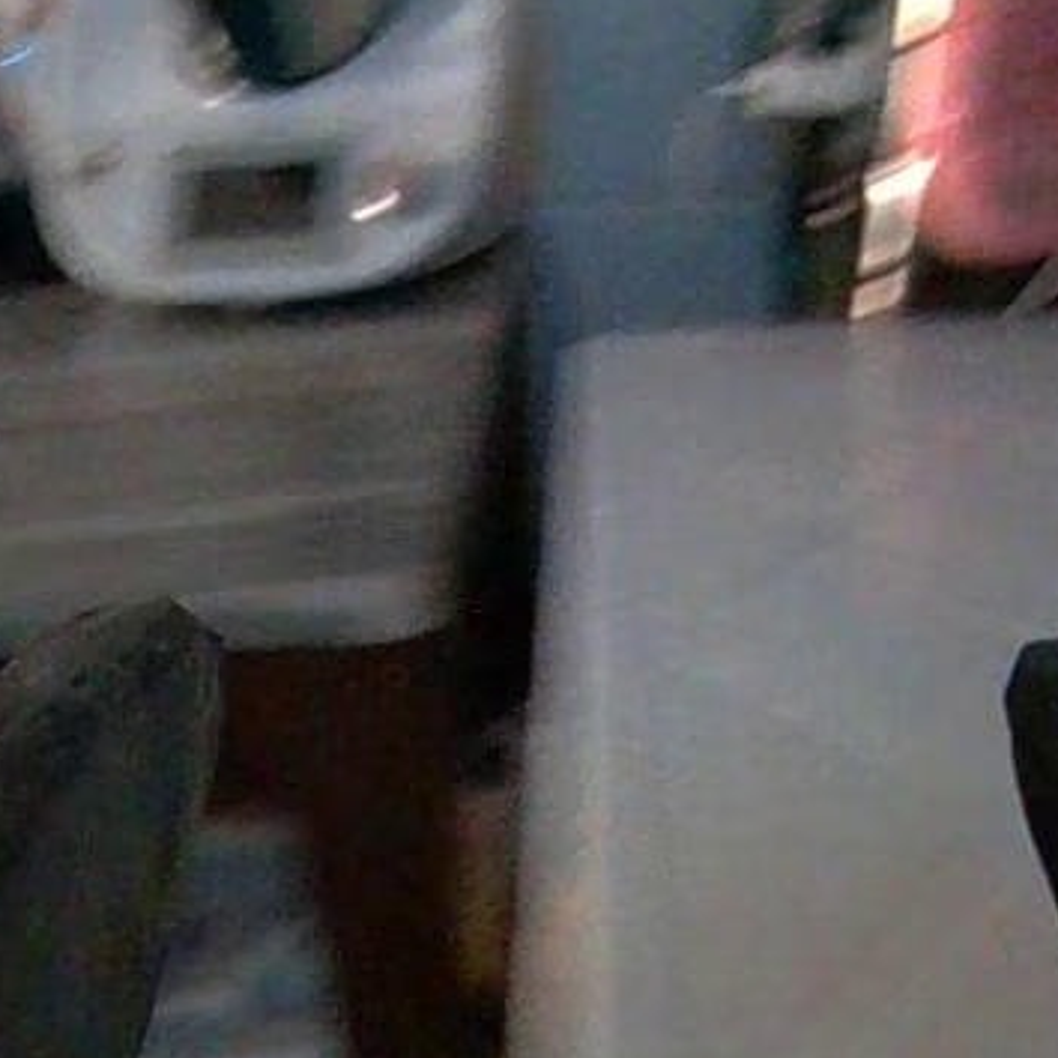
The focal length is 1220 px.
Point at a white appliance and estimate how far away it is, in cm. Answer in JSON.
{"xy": [210, 183], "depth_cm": 69.3}
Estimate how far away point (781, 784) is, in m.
0.256
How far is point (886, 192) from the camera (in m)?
0.611
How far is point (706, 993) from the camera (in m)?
0.204
